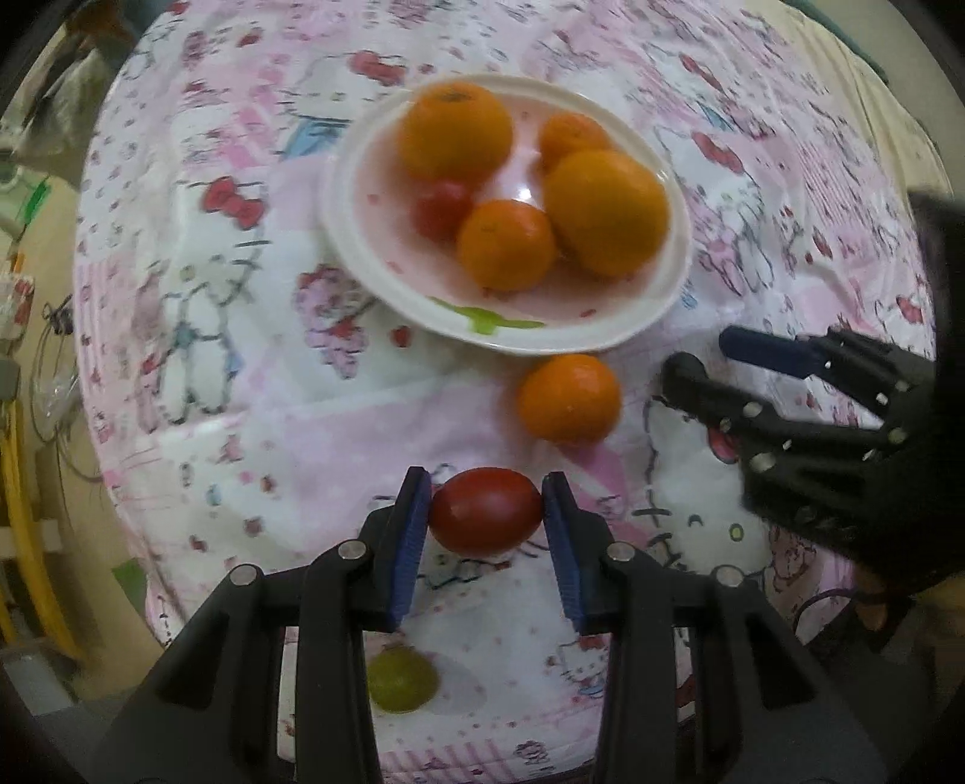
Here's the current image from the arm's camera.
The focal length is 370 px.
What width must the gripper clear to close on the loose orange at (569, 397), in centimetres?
4.3 cm
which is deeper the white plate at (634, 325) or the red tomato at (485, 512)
the white plate
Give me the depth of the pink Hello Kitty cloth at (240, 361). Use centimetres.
13.5 cm
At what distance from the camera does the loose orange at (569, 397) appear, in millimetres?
137 mm
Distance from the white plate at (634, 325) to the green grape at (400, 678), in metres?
0.178 m
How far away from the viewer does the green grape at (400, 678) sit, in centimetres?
10.9 cm
